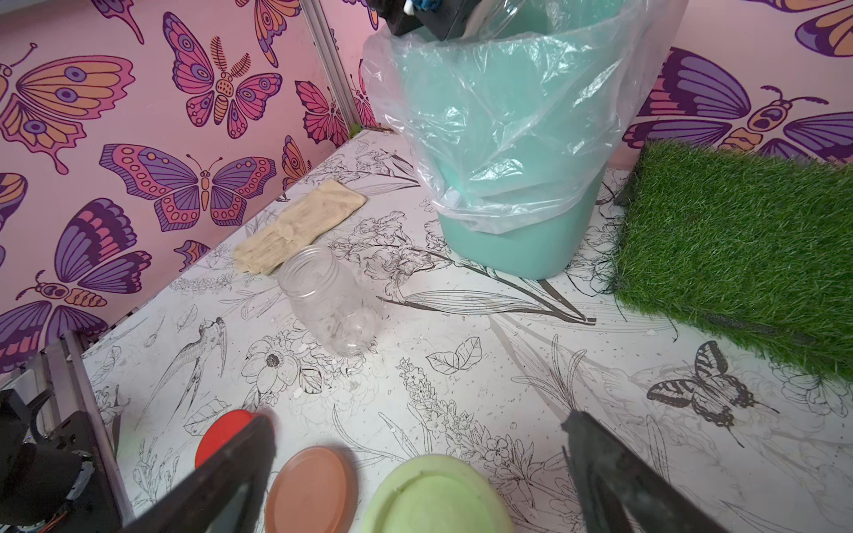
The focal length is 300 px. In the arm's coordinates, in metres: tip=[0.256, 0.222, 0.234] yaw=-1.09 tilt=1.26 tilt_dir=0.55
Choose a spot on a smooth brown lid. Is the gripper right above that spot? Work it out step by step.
Smooth brown lid: pixel (312, 498)
Where the gripper would land: (461, 494)
Offset right in the picture ~ -0.152 m
Offset up in the picture ~ 0.020 m
Picture right, in the arm's axes = (cos(yaw), sin(yaw)) = (cos(-1.09), sin(-1.09)) = (0.462, -0.887)
Picture up, in the arm's axes = (-sin(yaw), cos(yaw)) = (0.887, 0.462)
Move = offset right * picture right + offset up * picture up = -0.152 * (0.462, -0.887) + 0.020 * (0.887, 0.462) = (-0.052, 0.144) m
Target = tip + move = (0.256, 0.222) + (-0.052, 0.144) = (0.204, 0.366) m
Distance to move = sqrt((-0.052)**2 + 0.144**2) = 0.153 m
Lined up (within 0.02 m)? 0.153 >= 0.02, so no
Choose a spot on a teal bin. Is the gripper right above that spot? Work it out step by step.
Teal bin: pixel (534, 250)
Where the gripper would land: (461, 494)
Offset right in the picture ~ 0.095 m
Offset up in the picture ~ 0.220 m
Picture right, in the arm's axes = (cos(yaw), sin(yaw)) = (cos(-1.09), sin(-1.09)) = (0.462, -0.887)
Picture up, in the arm's axes = (-sin(yaw), cos(yaw)) = (0.887, 0.462)
Move = offset right * picture right + offset up * picture up = 0.095 * (0.462, -0.887) + 0.220 * (0.887, 0.462) = (0.239, 0.017) m
Target = tip + move = (0.256, 0.222) + (0.239, 0.017) = (0.495, 0.239) m
Distance to move = sqrt(0.239**2 + 0.017**2) = 0.240 m
Lined up (within 0.02 m)? 0.240 >= 0.02, so no
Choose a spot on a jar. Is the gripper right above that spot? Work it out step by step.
Jar: pixel (330, 302)
Where the gripper would land: (461, 494)
Offset right in the picture ~ -0.123 m
Offset up in the picture ~ 0.159 m
Picture right, in the arm's axes = (cos(yaw), sin(yaw)) = (cos(-1.09), sin(-1.09)) = (0.462, -0.887)
Picture up, in the arm's axes = (-sin(yaw), cos(yaw)) = (0.887, 0.462)
Move = offset right * picture right + offset up * picture up = -0.123 * (0.462, -0.887) + 0.159 * (0.887, 0.462) = (0.084, 0.183) m
Target = tip + move = (0.256, 0.222) + (0.084, 0.183) = (0.340, 0.405) m
Distance to move = sqrt(0.084**2 + 0.183**2) = 0.201 m
Lined up (within 0.02 m)? 0.201 >= 0.02, so no
